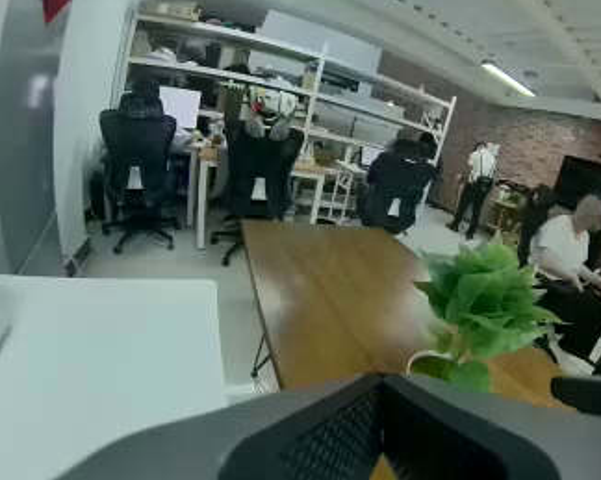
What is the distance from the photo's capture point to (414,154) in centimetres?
211.6

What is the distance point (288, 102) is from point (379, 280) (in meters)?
1.33

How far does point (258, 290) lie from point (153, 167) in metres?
1.68

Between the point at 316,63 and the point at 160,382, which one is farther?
the point at 316,63

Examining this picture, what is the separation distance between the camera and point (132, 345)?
404 mm

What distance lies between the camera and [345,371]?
1.457 ft

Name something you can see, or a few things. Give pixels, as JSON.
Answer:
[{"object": "plant", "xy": [486, 297]}]

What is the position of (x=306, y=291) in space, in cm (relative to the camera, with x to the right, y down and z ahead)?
(1.3, 12.0, 65.2)

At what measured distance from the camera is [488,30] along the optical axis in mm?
2497

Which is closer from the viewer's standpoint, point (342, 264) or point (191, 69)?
point (342, 264)

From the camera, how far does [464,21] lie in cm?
254.6

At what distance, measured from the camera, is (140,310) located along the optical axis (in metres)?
0.47

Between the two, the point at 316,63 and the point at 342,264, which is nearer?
the point at 342,264

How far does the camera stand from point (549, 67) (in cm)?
246.8

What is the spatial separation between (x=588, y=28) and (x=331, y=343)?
3.65 metres

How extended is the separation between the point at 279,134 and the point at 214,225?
131.9 cm

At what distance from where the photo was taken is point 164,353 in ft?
1.32

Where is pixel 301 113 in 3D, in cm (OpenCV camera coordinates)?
(-3.4, -137.0, 296.1)
